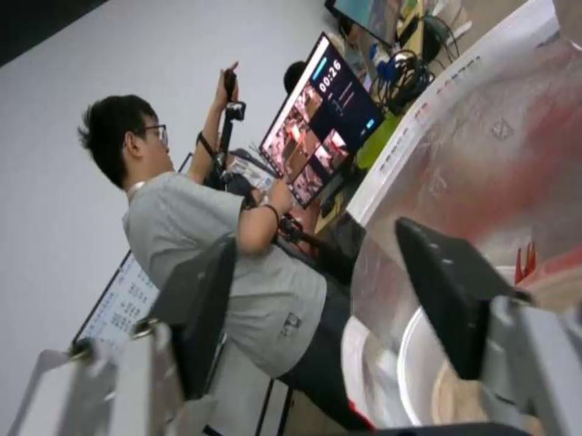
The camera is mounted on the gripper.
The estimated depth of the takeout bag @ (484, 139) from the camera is 36 centimeters.
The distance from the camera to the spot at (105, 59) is 285 centimeters.
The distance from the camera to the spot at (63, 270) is 215 centimeters.
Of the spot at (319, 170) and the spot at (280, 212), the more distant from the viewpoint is the spot at (319, 170).
